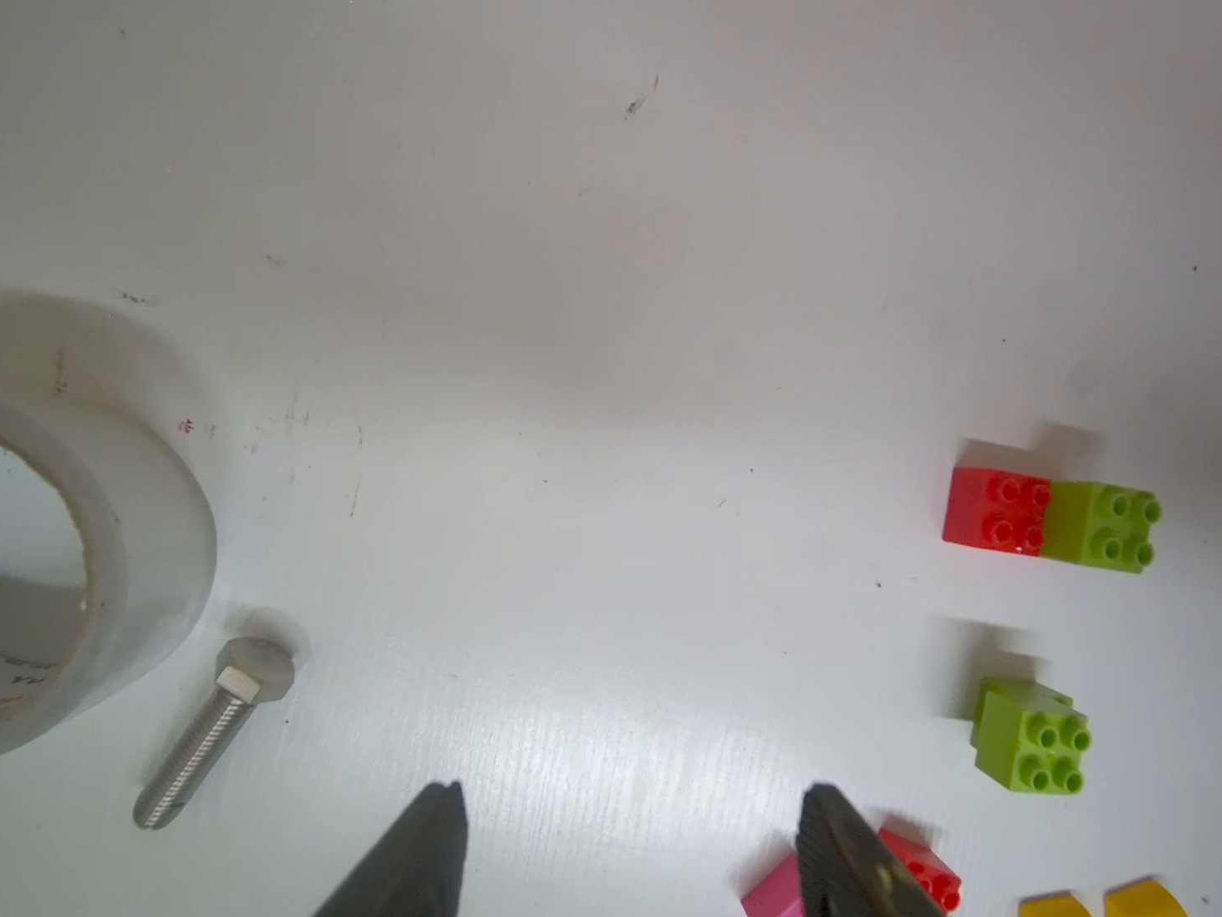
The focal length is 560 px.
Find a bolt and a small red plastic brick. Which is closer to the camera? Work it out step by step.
Bolt: pixel (254, 671), depth ≈ 18.3 cm
Small red plastic brick: pixel (997, 504), depth ≈ 23.7 cm
Comparison: 18.3 < 23.7
Closer to the camera: bolt
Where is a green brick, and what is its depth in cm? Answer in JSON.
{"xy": [1031, 733], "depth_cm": 23.2}
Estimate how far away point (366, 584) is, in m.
0.206
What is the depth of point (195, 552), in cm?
18.3
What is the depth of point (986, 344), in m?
0.250
